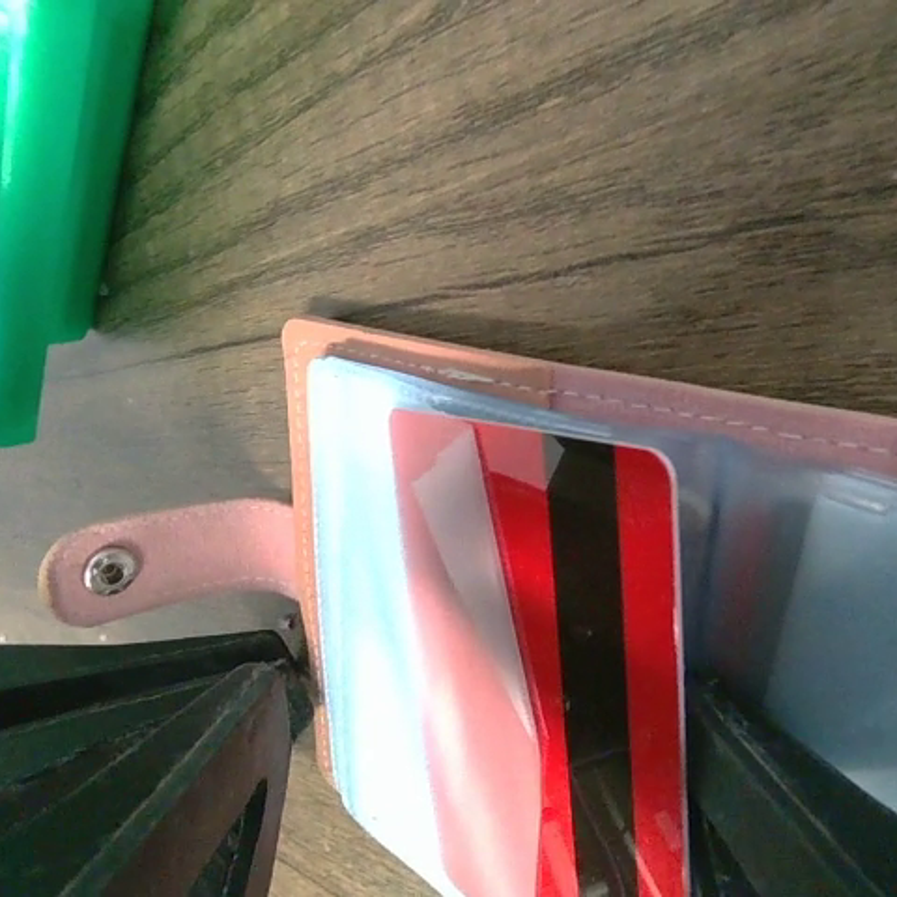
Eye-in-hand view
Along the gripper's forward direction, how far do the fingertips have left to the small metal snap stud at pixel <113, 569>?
~3.9 centimeters.

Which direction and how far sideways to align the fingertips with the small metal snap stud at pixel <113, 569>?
6.7 centimeters to the left.

